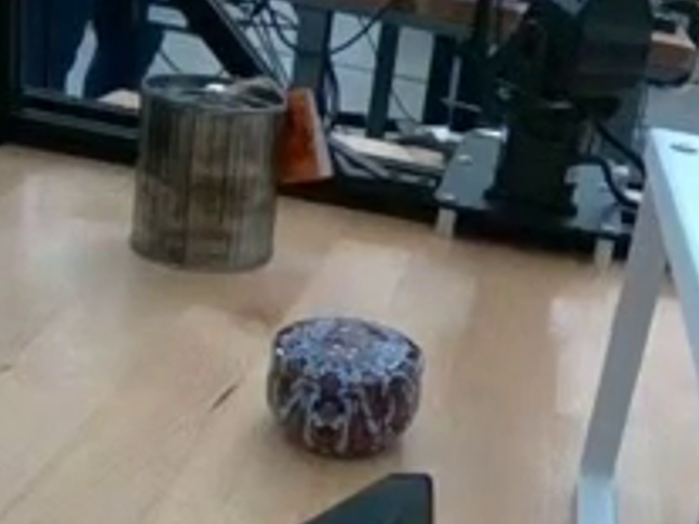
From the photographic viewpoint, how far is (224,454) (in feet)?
1.48

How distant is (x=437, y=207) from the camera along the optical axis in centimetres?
74.7

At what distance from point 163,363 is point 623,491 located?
0.21m

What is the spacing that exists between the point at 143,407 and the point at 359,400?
0.10 m

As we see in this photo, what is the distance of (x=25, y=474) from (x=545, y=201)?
0.42 meters

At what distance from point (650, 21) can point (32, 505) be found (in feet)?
1.54

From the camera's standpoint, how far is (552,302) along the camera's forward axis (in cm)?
64.4

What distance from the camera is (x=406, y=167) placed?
0.80m

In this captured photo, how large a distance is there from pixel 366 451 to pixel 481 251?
0.29m

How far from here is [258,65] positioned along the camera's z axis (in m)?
0.75

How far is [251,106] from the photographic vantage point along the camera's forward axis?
607 mm

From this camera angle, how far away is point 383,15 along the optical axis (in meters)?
1.97

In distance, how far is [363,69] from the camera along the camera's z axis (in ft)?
10.29

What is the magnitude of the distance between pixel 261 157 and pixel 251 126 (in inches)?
0.75

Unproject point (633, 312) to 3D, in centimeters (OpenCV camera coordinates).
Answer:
(11.2, 1.9, 42.6)

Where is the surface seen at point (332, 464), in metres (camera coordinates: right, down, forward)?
(-0.006, 0.081, 0.448)

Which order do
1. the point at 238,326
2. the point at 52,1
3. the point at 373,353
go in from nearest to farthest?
the point at 373,353 < the point at 238,326 < the point at 52,1

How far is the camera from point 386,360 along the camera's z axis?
17.71 inches

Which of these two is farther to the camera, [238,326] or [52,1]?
[52,1]

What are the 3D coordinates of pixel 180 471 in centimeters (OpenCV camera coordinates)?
(-6.1, 7.9, 43.4)

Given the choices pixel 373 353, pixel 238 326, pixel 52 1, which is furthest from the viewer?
pixel 52 1

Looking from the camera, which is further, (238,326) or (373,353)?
(238,326)
